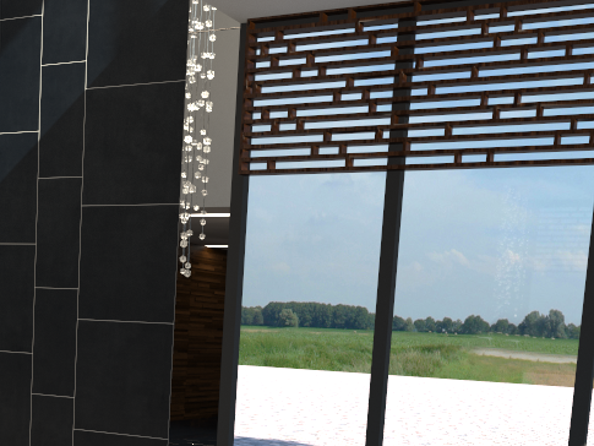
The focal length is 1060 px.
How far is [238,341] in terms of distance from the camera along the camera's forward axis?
4909 millimetres

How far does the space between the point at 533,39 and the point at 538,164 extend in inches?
19.9

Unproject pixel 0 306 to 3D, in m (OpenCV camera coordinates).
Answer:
(-1.55, 0.41, 5.51)

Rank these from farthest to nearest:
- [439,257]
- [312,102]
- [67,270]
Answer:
1. [67,270]
2. [312,102]
3. [439,257]

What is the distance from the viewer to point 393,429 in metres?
4.58

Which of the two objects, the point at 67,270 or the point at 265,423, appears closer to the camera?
the point at 265,423

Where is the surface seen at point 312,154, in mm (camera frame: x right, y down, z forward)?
(61, -275, 4762)

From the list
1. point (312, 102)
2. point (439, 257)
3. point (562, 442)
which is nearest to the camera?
point (562, 442)

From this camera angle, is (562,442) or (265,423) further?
(265,423)

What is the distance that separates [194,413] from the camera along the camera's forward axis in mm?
4978

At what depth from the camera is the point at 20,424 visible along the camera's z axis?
212 inches

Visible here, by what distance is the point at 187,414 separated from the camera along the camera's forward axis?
16.4 feet

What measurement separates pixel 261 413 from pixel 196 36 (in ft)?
5.76

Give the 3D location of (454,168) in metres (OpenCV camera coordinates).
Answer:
(0.63, -0.20, 4.54)

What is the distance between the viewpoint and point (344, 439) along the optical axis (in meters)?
4.66

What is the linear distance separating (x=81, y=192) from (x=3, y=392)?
1125 mm

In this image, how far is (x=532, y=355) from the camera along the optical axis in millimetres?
4391

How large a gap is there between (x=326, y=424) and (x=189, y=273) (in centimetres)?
99

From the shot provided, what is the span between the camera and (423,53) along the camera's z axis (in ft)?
15.2

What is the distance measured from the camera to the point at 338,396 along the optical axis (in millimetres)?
4694

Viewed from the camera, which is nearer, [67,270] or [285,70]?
[285,70]

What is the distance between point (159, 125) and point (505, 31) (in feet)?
5.25

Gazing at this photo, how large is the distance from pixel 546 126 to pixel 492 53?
1.17 ft
